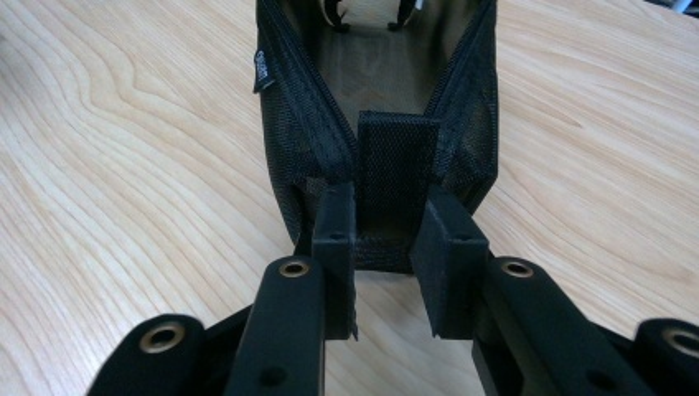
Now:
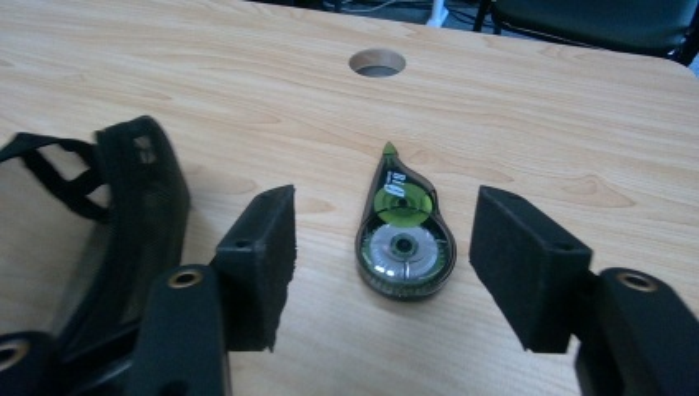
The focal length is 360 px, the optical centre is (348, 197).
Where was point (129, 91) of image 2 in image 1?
[514, 95]
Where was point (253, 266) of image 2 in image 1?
on the gripper
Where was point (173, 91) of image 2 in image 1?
[579, 115]
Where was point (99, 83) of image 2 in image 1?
hidden
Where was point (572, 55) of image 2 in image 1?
out of view
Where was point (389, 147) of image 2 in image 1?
out of view
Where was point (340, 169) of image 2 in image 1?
out of view
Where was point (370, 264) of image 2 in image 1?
out of view
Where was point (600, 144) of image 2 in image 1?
out of view
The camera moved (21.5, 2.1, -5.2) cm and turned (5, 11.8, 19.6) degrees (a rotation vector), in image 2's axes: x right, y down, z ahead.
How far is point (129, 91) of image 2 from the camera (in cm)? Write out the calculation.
Match in image 1: (514, 95)
Lens distortion: small
With the camera's turn undone = (514, 95) rotated by (-5, -11.8, -19.6) degrees = (395, 99)
Disparity in x = 395 − 129 = 266 px
Pixels from centre = 395 − 348 = 47 px
Depth = (focal length × move right − pixels from centre × move ahead) / disparity = (360 × 21.5 − 47 × (-5.2)) / 266 = (7740 − (-244.4)) / 266 = 7984.4 / 266 = 30.0 cm
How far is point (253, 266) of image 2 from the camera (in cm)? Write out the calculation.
Match in image 1: it moves with the camera, so can't triangulate
Estimated depth ≈ 7.0 cm
